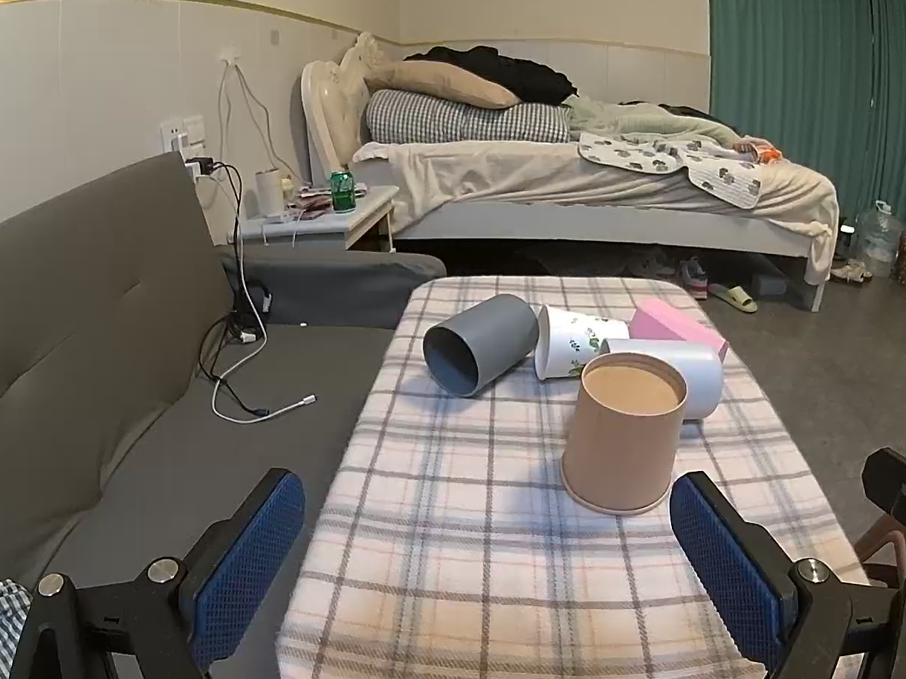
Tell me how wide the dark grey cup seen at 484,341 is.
around 6.6 centimeters
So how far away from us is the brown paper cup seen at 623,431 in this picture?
around 26.8 centimeters
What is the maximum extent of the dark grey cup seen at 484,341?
around 11.6 centimeters
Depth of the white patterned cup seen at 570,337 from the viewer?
around 40.8 centimeters
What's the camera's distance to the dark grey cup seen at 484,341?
around 40.3 centimeters
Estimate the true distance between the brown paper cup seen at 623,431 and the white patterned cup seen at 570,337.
around 15.3 centimeters
